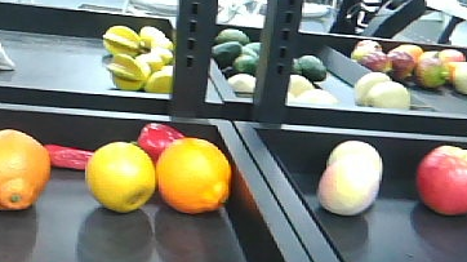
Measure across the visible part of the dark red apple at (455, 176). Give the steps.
Actual size ≈ 9.5 cm
Endpoints: (455, 146), (455, 214)
Apparent size = 214 − 146 = 68 px
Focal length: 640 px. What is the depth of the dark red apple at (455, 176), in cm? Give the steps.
Distance from the camera = focal length × actual size ÷ apparent size = 640 × 9.5 ÷ 68 = 89.4 cm
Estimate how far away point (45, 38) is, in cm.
162.1
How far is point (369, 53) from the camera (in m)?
1.564
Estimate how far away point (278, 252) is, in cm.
60.4
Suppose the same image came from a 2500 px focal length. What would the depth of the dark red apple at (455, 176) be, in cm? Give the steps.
Distance from the camera = focal length × actual size ÷ apparent size = 2500 × 9.5 ÷ 68 = 349.3 cm
